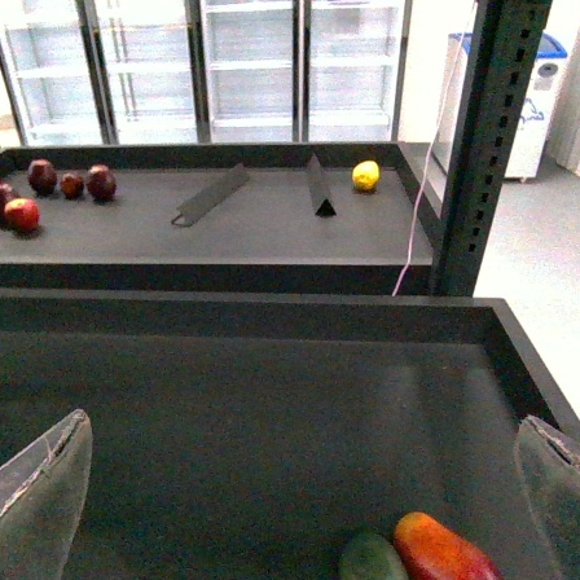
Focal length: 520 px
How far sideways, vertically and forward or back is the oblong orange-red fruit at x=451, y=572 from the tool tip?
To get to the oblong orange-red fruit at x=451, y=572: 15.9 centimeters to the right, 35.1 centimeters down and 20.1 centimeters forward.

